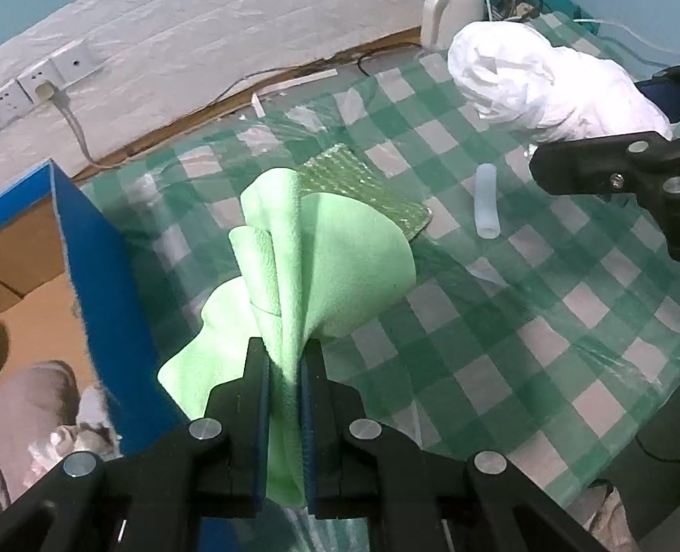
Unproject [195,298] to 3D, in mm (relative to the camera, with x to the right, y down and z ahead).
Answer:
(-105, 18, 286)

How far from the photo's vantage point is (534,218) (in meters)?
0.330

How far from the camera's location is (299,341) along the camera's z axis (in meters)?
0.115

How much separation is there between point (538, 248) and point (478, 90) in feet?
0.772

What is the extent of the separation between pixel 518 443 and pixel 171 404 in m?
0.233

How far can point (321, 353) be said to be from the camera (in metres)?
0.113

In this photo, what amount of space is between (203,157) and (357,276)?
0.834 ft

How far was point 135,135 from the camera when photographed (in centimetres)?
82.6

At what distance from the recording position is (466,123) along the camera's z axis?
373 millimetres

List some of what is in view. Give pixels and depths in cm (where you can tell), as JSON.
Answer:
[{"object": "light green cloth", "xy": [321, 268], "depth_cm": 13.2}, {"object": "small white tube", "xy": [487, 208], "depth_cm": 33.3}, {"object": "blue-sided cardboard box", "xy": [16, 301], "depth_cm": 30.1}, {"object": "green bubble-wrap sheet", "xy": [369, 194]}]

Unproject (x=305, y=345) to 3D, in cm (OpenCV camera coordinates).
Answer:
(-1.0, 2.0, 11.7)

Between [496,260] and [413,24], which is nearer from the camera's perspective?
[496,260]

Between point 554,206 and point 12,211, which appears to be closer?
point 12,211

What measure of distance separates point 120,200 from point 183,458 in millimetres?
326

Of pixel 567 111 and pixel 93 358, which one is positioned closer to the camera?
pixel 567 111

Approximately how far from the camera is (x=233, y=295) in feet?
0.418

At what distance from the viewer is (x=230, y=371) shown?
120 millimetres

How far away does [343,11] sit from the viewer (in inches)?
31.80
